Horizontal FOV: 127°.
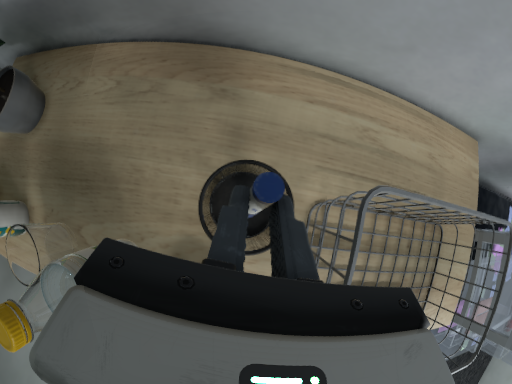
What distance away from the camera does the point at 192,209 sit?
0.28 m

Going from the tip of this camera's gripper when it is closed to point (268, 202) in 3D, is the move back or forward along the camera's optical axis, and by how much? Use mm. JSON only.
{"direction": "back", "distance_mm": 30}

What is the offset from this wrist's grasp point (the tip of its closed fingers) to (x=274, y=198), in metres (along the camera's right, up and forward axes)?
(0.007, 0.004, -0.029)

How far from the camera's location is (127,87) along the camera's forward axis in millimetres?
279

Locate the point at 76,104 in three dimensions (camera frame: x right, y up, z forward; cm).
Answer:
(-28.5, 13.9, 27.0)

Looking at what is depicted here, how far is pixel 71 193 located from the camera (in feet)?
0.87

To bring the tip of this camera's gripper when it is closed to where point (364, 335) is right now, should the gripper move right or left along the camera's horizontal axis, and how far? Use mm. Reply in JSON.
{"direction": "right", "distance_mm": 27}

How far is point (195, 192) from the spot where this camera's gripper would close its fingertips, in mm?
154

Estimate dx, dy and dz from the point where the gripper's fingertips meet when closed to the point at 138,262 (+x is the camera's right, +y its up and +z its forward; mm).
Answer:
(-35, -12, -96)

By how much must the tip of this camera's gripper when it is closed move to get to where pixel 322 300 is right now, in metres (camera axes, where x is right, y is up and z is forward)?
(0.017, -0.024, -0.093)

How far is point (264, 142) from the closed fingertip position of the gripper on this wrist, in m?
0.16

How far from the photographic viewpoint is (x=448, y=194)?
0.33 meters

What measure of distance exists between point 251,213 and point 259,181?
0.08 meters

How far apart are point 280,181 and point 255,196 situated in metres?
0.02

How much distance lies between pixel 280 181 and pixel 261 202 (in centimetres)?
1.6

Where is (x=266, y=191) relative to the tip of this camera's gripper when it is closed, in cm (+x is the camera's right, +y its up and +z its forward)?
(0.3, 0.7, -2.9)

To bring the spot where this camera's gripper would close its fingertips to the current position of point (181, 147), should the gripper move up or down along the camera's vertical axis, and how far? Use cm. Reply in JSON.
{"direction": "up", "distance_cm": 6.5}

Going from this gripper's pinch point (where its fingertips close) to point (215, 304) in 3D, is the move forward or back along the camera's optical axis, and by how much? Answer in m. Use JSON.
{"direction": "back", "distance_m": 0.101}

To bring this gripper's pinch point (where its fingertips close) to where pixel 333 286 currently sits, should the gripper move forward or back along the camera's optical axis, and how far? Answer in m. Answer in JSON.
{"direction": "back", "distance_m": 0.087}

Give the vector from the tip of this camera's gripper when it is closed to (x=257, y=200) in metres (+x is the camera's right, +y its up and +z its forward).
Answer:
(-0.002, 0.002, -0.024)
